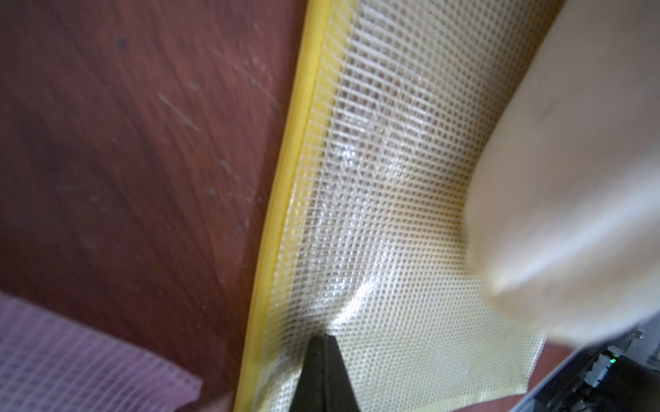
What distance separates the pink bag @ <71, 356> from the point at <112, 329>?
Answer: 1.1 centimeters
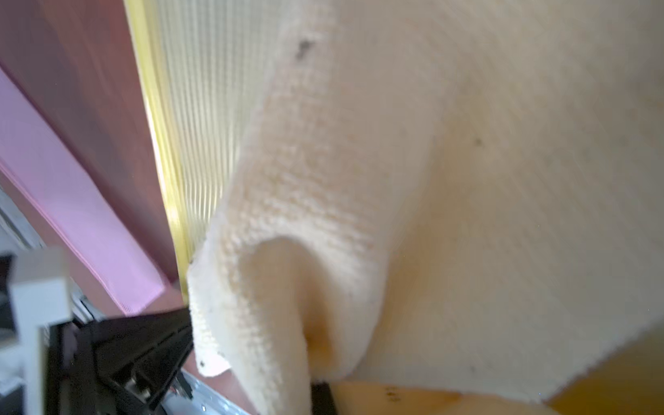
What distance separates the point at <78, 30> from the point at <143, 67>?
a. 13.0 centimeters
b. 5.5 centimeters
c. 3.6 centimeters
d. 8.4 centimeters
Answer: b
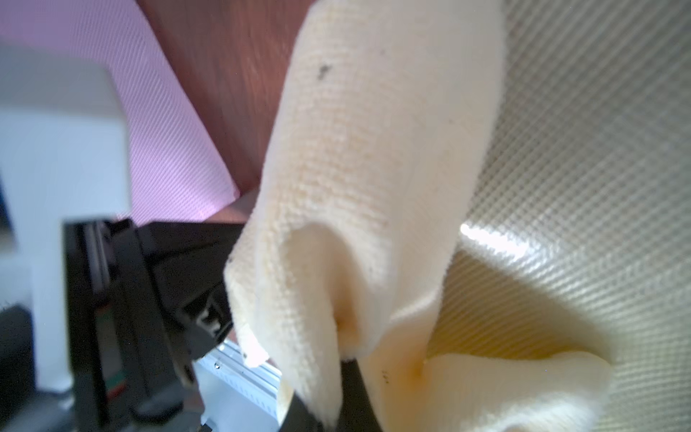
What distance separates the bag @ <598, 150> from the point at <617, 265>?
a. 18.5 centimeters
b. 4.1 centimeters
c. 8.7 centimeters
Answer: b
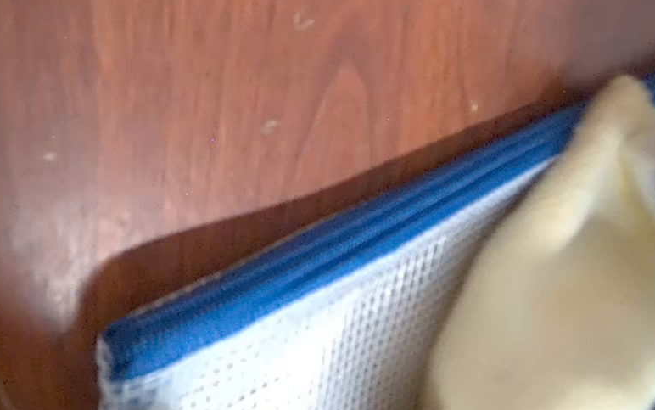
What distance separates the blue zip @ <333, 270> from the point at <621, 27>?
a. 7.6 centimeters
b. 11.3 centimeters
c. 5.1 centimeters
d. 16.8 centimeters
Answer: b
